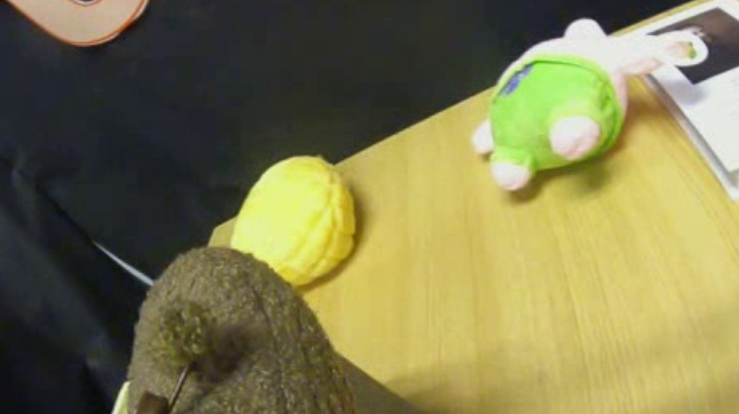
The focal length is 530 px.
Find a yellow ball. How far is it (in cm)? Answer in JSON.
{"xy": [296, 217], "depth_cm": 55.1}
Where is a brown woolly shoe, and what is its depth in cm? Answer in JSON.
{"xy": [232, 400], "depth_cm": 12.8}
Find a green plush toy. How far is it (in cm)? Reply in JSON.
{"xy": [561, 106], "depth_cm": 37.3}
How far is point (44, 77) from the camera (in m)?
0.802
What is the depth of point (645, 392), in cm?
28.3
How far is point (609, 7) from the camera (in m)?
0.559
